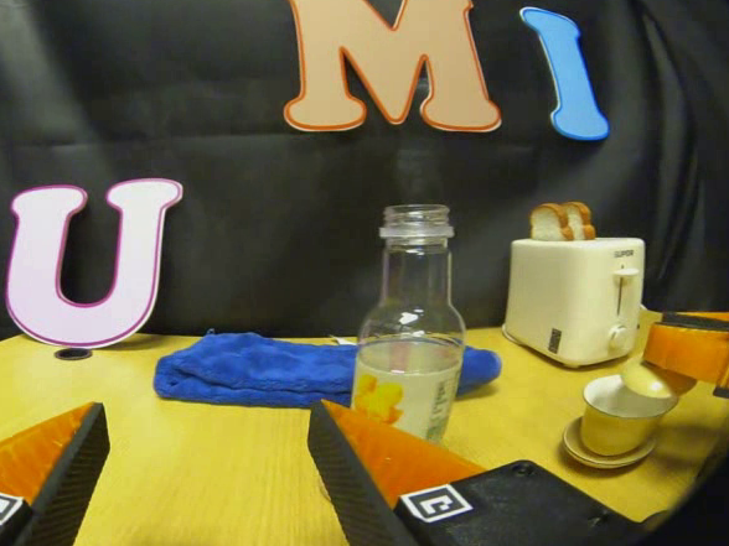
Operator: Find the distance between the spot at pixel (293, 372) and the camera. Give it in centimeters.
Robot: 40.5 cm
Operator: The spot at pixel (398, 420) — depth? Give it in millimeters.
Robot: 215 mm
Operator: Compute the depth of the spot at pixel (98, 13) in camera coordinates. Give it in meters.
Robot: 0.440 m
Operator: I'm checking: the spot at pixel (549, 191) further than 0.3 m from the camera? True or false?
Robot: true
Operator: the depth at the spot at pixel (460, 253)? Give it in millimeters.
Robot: 670 mm
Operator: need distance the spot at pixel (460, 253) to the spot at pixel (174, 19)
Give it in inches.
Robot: 25.8 in
